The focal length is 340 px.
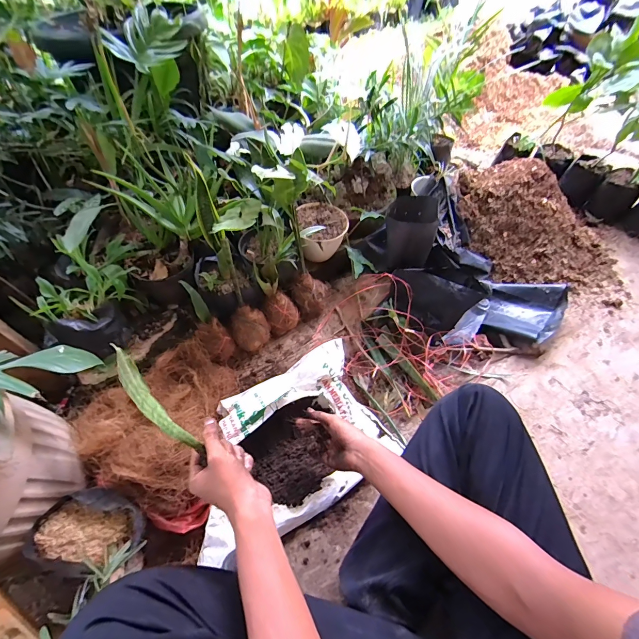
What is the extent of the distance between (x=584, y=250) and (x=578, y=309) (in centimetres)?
18.8

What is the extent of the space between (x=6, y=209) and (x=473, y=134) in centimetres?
168.8

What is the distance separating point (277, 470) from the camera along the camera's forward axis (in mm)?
683

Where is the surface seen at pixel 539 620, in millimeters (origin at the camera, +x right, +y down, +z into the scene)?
(217, 296, 337)

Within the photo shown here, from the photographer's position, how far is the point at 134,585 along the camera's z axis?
33.2 cm

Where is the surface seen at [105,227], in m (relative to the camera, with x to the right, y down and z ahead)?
(-0.529, -0.226, 0.844)

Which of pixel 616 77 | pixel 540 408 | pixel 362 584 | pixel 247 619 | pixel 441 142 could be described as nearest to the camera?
pixel 247 619

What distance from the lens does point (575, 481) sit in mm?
650

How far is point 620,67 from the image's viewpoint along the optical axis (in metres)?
0.89

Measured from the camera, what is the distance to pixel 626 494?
636 millimetres

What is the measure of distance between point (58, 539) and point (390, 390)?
0.67m

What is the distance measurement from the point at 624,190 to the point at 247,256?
40.80 inches

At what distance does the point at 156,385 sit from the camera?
67.7cm

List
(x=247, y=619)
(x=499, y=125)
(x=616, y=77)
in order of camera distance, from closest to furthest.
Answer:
(x=247, y=619)
(x=616, y=77)
(x=499, y=125)

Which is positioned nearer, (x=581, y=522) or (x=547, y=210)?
(x=581, y=522)

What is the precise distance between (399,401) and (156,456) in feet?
1.72

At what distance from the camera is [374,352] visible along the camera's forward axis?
0.88 meters

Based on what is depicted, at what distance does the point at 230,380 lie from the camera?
0.77m

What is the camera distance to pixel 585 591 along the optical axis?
1.025ft

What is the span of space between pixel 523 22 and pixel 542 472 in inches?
95.00

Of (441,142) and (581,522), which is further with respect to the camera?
(441,142)

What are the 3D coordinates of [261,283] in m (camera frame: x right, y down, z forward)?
(-0.128, -0.081, 0.763)

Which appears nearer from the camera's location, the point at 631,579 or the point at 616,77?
the point at 631,579
